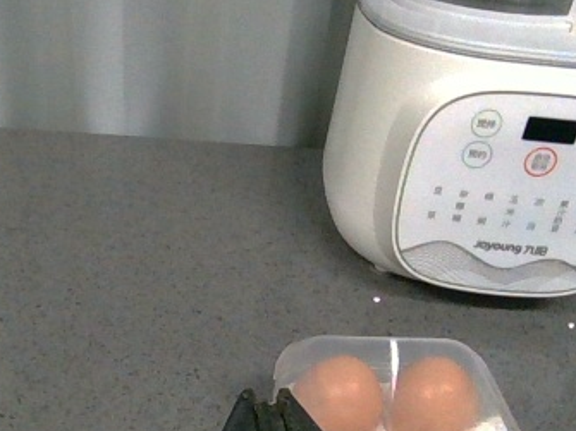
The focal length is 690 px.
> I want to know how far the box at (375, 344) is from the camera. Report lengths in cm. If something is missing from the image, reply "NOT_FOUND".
31.7 centimetres
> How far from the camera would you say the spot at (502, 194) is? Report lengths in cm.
42.4 centimetres
